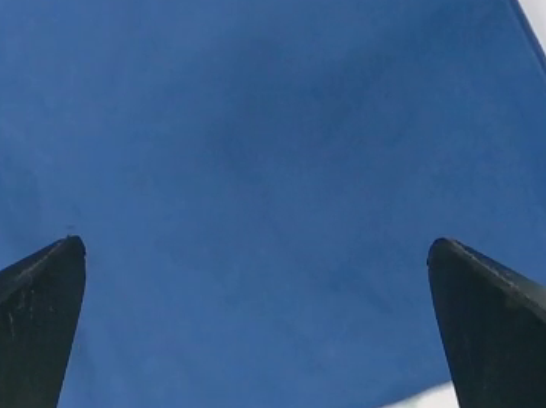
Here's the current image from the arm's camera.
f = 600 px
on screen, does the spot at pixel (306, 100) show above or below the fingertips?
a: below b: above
b
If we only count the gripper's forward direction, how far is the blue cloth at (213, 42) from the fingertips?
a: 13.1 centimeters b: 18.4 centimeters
a
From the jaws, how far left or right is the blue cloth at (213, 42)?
left 2.0 centimeters
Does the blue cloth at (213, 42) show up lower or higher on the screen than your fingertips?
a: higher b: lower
a
